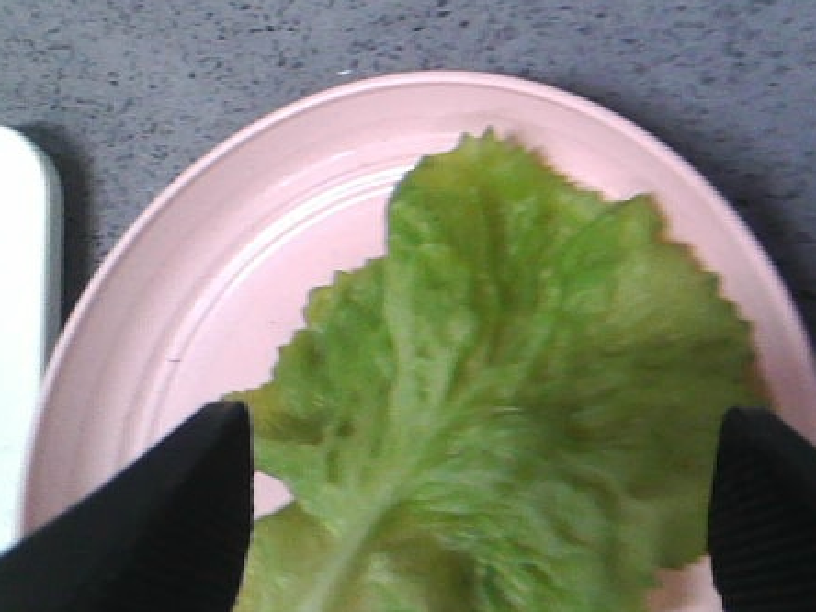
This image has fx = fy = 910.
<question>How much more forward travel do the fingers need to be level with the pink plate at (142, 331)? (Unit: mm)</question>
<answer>About 122 millimetres.</answer>
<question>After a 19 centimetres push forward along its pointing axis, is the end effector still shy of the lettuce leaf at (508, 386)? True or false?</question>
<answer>false</answer>
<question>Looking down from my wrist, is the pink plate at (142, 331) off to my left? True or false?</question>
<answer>true</answer>
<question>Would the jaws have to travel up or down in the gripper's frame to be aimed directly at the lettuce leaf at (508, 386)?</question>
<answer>Down.</answer>
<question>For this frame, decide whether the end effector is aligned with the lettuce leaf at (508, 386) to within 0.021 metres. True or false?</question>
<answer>false</answer>
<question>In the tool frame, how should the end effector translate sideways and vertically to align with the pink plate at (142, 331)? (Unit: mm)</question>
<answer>Left by 93 millimetres, down by 39 millimetres.</answer>
